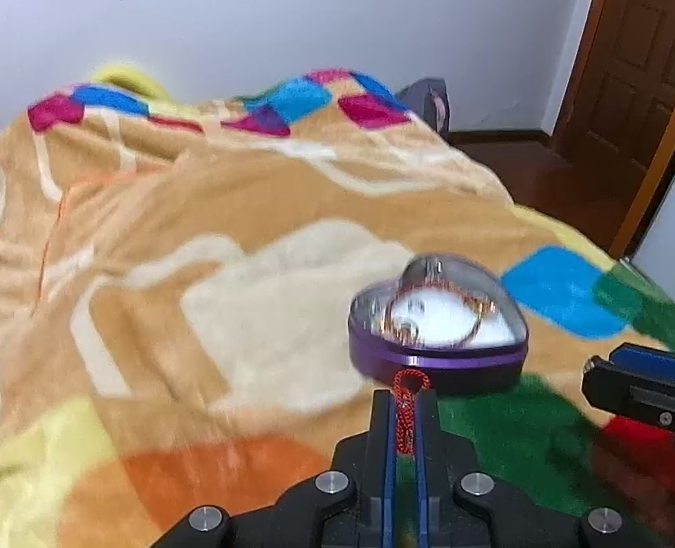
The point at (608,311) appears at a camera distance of 256mm.
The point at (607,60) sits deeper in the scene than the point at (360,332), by 1257mm.
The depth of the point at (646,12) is 1163mm.
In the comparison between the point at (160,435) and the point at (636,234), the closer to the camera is the point at (160,435).
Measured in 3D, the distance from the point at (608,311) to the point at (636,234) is 1066mm.
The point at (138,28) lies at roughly 1050mm from the camera.
